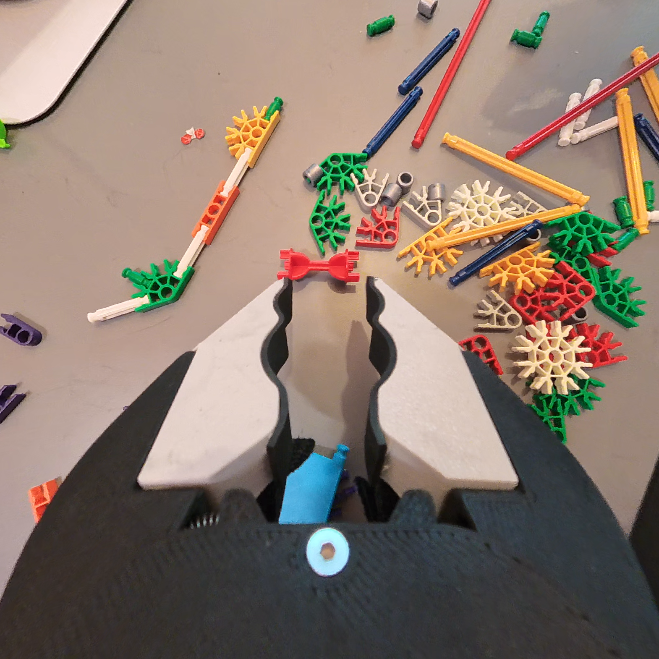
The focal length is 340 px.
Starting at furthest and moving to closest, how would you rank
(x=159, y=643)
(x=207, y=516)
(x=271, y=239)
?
1. (x=271, y=239)
2. (x=207, y=516)
3. (x=159, y=643)

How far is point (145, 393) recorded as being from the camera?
8.1 centimetres

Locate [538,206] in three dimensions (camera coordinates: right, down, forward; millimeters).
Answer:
(119, -70, 189)

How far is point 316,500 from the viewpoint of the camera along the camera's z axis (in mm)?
168

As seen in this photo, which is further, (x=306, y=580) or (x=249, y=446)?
(x=249, y=446)

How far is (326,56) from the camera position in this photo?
0.687ft

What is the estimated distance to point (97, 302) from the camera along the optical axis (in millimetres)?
191

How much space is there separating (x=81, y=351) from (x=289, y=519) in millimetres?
144

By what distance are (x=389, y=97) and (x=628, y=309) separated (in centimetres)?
18.4

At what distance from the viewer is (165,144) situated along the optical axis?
0.667 feet

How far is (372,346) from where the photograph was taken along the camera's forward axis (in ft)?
0.355

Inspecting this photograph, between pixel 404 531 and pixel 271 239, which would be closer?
pixel 404 531

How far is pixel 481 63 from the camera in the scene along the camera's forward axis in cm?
20.7

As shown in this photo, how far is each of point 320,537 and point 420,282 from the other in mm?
158

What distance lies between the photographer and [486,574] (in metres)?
0.048

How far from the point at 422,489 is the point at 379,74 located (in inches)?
9.39

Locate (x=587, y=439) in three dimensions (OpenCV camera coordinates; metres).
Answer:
(0.135, 0.057, 0.178)

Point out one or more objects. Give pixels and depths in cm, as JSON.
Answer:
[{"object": "grey table", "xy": [233, 45], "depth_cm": 21.1}, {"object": "long red rod", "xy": [455, 62], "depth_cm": 20.1}]
